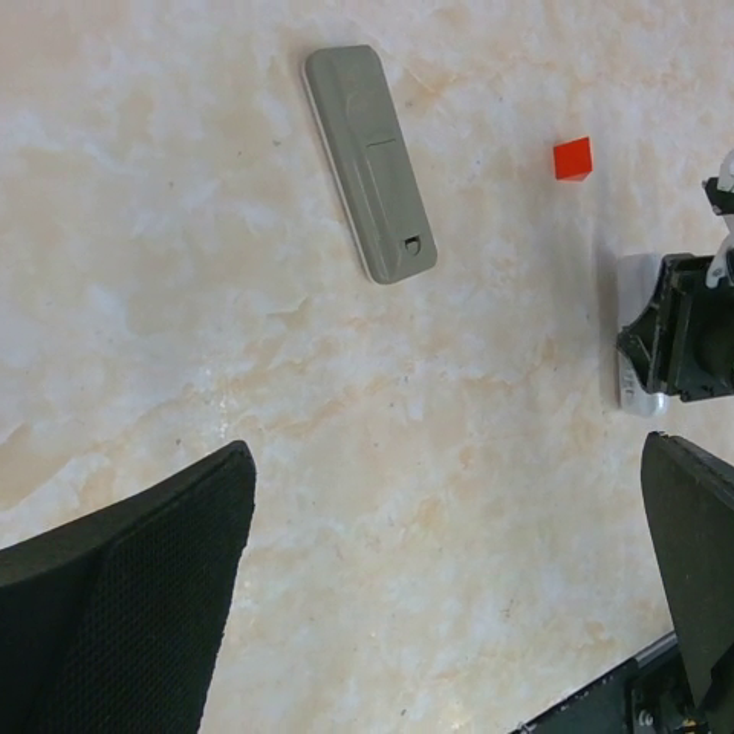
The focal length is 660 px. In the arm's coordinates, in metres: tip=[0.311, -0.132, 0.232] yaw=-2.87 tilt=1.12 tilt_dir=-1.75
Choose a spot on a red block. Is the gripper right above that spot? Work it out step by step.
Red block: at (569, 152)
Going straight down, the gripper lands at: (149, 431)
Error right in the picture ≈ 0.289 m
Error up in the picture ≈ 0.207 m
Picture right, in the arm's axes = (cos(yaw), sin(yaw)) = (cos(-2.87), sin(-2.87)) = (-0.963, -0.268)
Picture up, in the arm's axes = (-sin(yaw), cos(yaw)) = (0.268, -0.963)
Move = error right × picture right + error up × picture up = 0.289 × (-0.963, -0.268) + 0.207 × (0.268, -0.963) = (-0.223, -0.277) m
New position = tip + move = (0.311, -0.132) + (-0.223, -0.277) = (0.088, -0.409) m
Distance to move = √((-0.223)² + (-0.277)²) = 0.356 m
Lined up (within 0.02 m)? 0.356 ≥ 0.02, so no
